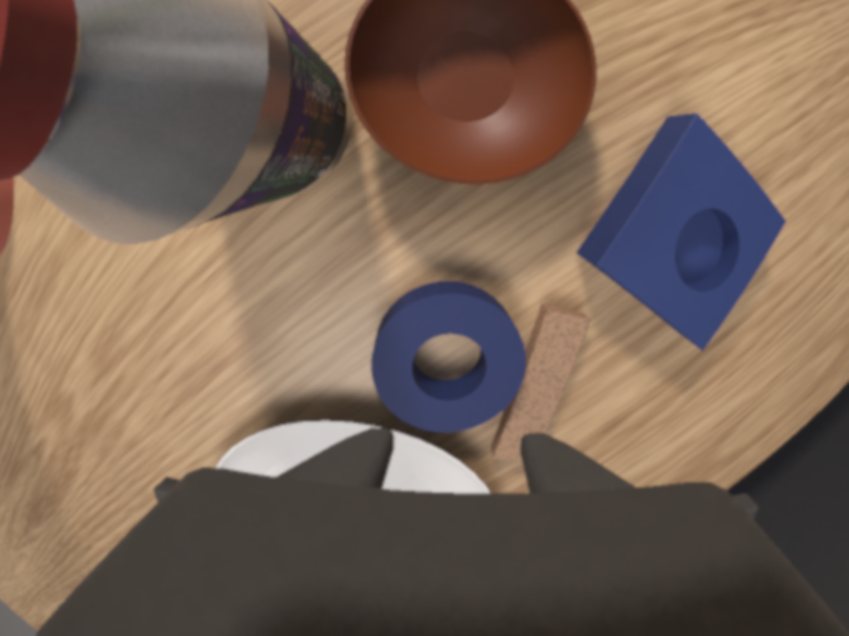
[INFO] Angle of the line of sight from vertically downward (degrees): 21
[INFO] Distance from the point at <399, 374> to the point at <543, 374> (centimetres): 6.7
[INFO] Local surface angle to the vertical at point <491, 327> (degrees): 90
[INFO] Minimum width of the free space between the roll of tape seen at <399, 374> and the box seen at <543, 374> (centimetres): 0.3
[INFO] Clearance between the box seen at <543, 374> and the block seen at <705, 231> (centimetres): 2.1
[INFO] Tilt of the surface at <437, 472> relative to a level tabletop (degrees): 21
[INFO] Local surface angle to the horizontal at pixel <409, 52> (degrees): 33
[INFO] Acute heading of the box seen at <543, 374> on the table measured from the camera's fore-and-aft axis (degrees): 16
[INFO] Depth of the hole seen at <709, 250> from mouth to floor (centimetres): 1.3
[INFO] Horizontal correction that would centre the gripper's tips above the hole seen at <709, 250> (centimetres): 12.6
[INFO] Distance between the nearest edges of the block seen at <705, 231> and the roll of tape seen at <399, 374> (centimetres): 4.1
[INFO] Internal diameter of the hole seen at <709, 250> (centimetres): 3.9
